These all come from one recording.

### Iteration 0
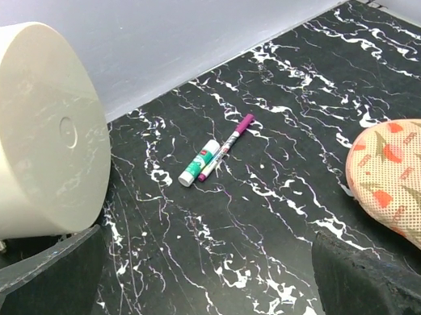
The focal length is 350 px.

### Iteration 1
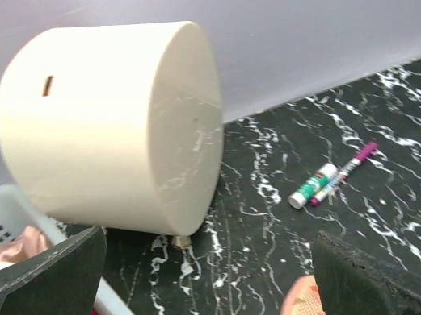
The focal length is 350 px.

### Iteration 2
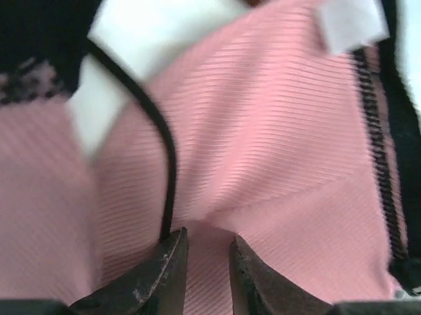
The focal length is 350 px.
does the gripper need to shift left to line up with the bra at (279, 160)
No.
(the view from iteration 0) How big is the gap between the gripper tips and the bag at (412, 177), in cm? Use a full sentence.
The bag at (412, 177) sits 32.6 cm from the gripper's fingertips.
